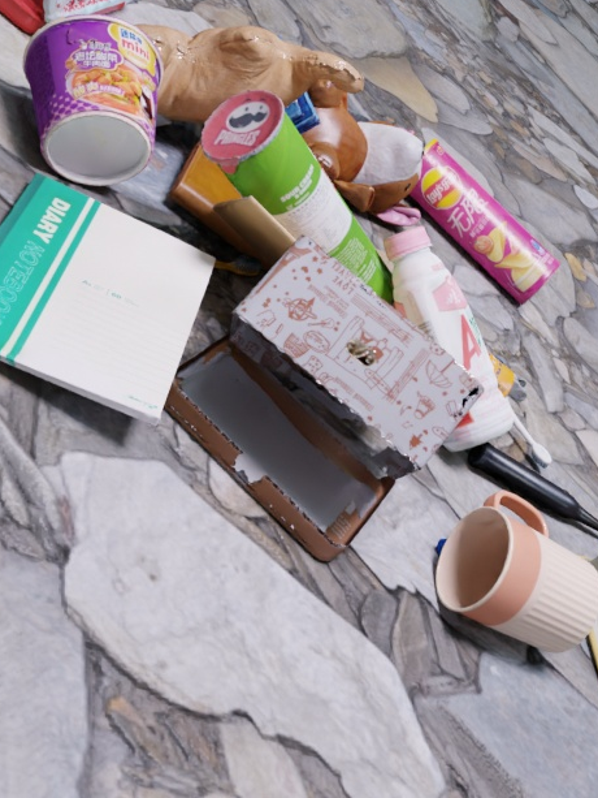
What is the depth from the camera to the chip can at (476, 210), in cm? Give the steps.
Edges: (420, 164), (541, 287)
Real size parallel to the image plane ~ 20.3 cm
Size in pixels = sqrt((541 - 420)**2 + (287 - 164)**2) = 173 px
Focal length ~ 1190 px
Depth = focal length * real size / size in pixels = 1190 * 20.3 / 173 = 139.6 cm
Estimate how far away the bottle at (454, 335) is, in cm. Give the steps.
Edges: (407, 229), (485, 443)
Real size parallel to the image plane ~ 20.1 cm
Size in pixels = sqrt((485 - 407)**2 + (443 - 229)**2) = 228 px
Depth = focal length * real size / size in pixels = 1190 * 20.1 / 228 = 104.9 cm
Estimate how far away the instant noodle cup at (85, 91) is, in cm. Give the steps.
Edges: (94, 16), (94, 187)
Real size parallel to the image plane ~ 13.6 cm
Size in pixels = 187 - 16 = 171 px
Depth = focal length * real size / size in pixels = 1190 * 13.6 / 171 = 94.6 cm
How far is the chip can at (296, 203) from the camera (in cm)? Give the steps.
Edges: (233, 96), (388, 302)
Real size parallel to the image plane ~ 21.6 cm
Size in pixels = sqrt((388 - 233)**2 + (302 - 96)**2) = 258 px
Depth = focal length * real size / size in pixels = 1190 * 21.6 / 258 = 99.6 cm
